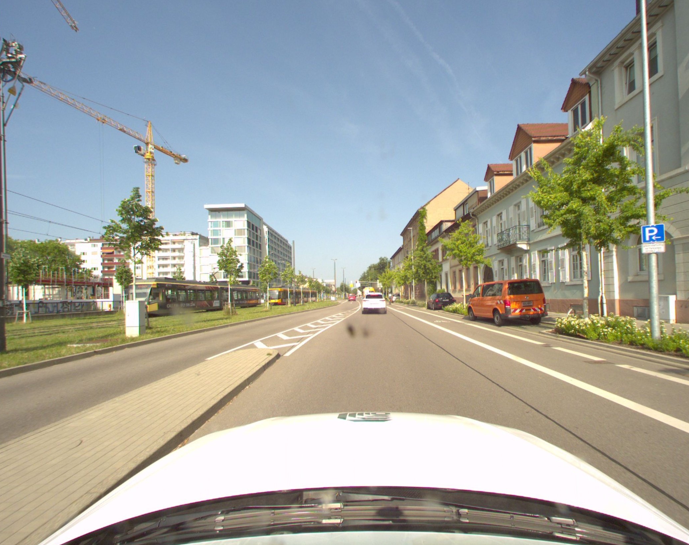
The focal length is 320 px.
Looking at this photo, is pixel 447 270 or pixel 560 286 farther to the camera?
pixel 447 270

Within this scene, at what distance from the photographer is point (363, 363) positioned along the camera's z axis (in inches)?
278

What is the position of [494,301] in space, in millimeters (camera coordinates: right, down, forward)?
(6683, 1294, 13968)

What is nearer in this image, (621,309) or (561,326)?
(561,326)

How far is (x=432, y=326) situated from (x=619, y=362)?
8915 mm

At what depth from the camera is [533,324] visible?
44.8ft

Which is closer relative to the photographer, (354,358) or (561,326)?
(354,358)

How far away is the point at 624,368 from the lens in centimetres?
607

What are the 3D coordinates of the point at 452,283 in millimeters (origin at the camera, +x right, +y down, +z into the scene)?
(12531, 1340, 36576)

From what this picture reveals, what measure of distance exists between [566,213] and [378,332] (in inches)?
296

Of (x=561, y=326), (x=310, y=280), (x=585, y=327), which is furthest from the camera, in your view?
(x=310, y=280)

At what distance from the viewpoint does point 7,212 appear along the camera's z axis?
30.3 feet

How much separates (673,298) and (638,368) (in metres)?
7.24

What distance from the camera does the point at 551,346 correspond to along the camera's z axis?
882 cm

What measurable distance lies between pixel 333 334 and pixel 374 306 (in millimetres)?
10150

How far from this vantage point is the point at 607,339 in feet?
27.2

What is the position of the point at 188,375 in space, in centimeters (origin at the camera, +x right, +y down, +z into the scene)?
(-285, 186, 595)

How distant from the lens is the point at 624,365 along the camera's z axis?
6.34 m

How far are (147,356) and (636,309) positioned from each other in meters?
17.1

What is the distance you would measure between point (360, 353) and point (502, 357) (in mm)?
3453

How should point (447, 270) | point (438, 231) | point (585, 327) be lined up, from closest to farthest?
point (585, 327) → point (447, 270) → point (438, 231)

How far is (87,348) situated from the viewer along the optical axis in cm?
920

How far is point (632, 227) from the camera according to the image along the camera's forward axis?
10.2 metres
